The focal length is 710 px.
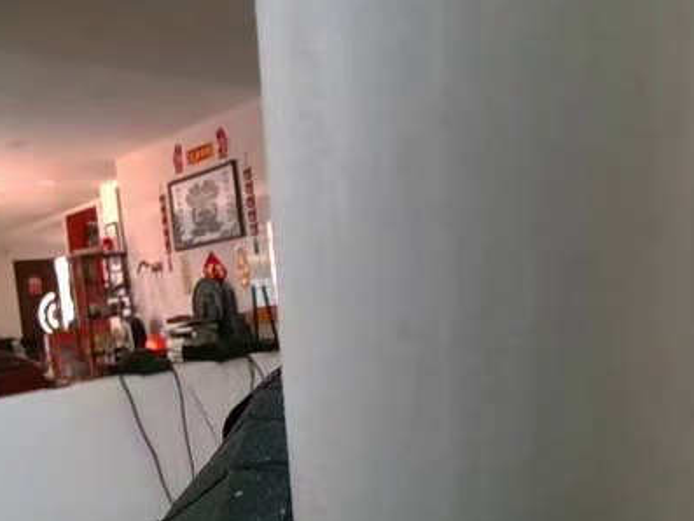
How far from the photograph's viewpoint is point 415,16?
0.161 ft

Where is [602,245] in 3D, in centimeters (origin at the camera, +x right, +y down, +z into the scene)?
(1.8, -0.1, 5.0)

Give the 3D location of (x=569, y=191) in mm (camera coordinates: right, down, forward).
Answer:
(16, -5, 49)

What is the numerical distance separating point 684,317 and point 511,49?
0.024 m

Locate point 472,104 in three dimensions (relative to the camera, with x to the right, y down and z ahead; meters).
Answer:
(0.009, -0.011, 0.049)

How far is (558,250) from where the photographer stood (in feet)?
0.163

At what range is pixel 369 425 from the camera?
53mm

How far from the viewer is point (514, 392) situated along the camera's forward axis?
5.1 centimetres

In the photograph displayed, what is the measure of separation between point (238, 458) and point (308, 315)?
2.4 cm

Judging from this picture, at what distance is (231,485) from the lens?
6.9 cm

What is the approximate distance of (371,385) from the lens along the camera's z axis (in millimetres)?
53

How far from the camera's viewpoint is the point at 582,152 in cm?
4.9

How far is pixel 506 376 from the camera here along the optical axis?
5.1 centimetres

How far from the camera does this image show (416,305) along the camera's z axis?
52mm

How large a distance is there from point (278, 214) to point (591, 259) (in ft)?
0.082

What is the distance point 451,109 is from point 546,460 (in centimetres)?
2.7

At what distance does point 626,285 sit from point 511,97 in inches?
0.64
